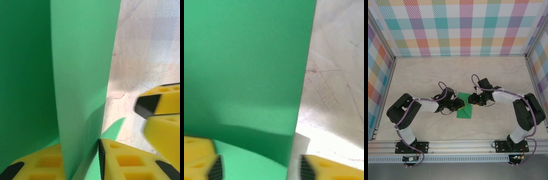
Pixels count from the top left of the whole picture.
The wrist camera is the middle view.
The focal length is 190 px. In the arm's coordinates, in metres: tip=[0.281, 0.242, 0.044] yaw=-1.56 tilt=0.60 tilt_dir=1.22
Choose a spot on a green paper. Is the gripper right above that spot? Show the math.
Green paper: pixel (236, 48)
Where the gripper would land: (291, 135)
Error right in the picture ≈ -0.036 m
Error up in the picture ≈ 0.054 m
Picture right, in the arm's axes = (cos(yaw), sin(yaw)) = (cos(-1.56), sin(-1.56)) = (0.011, -1.000)
Picture up, in the arm's axes = (-sin(yaw), cos(yaw)) = (1.000, 0.011)
Move = error right · picture right + error up · picture up = -0.036 · (0.011, -1.000) + 0.054 · (1.000, 0.011) = (0.054, 0.037) m
New position = tip + move = (0.281, 0.242) + (0.054, 0.037) = (0.335, 0.279) m
Length of the move = √(0.054² + 0.037²) = 0.065 m
Lined up (within 0.02 m)? 0.065 ≥ 0.02, so no
